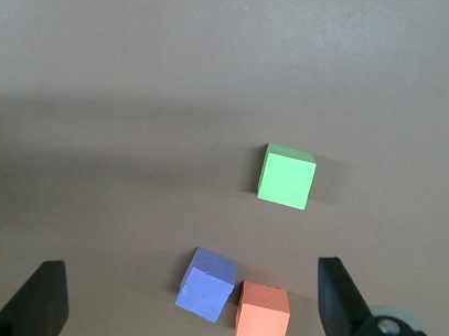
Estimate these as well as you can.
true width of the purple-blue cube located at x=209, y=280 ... 2.4 inches
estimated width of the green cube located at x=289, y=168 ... 2.4 inches
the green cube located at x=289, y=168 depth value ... 20.5 inches
